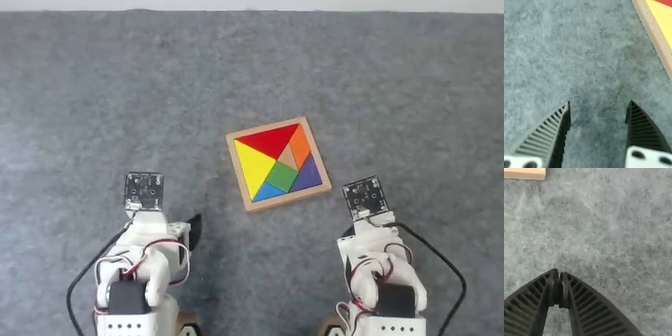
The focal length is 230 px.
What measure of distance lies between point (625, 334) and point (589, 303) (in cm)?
2.4

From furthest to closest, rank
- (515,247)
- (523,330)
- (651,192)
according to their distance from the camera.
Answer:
1. (651,192)
2. (515,247)
3. (523,330)

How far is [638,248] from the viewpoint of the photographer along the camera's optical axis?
170 mm

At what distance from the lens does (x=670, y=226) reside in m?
0.178

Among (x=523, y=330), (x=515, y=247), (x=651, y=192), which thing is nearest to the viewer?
(x=523, y=330)

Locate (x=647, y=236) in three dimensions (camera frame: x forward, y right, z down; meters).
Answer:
(0.173, 0.043, -0.011)

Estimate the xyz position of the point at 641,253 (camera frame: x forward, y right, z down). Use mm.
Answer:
(170, 38, 1)

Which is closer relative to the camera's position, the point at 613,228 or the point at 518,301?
the point at 518,301

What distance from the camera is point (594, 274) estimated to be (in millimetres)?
160

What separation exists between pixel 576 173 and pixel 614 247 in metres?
0.061

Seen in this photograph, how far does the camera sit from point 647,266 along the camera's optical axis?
0.170m

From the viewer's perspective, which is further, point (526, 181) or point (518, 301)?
point (526, 181)

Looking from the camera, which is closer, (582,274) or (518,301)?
(518,301)

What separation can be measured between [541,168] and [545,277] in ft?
0.253

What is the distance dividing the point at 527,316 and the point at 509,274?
0.199 ft

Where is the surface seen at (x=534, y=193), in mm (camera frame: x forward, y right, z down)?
(157, -37, -41)

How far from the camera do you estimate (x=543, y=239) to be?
0.154 meters

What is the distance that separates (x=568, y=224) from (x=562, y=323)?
66 mm

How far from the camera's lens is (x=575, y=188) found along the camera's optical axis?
0.539 ft

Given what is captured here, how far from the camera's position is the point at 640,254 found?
170 mm

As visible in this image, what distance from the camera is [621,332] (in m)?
0.088

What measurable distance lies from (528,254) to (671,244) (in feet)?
0.343

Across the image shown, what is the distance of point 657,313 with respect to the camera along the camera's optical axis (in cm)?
16.7
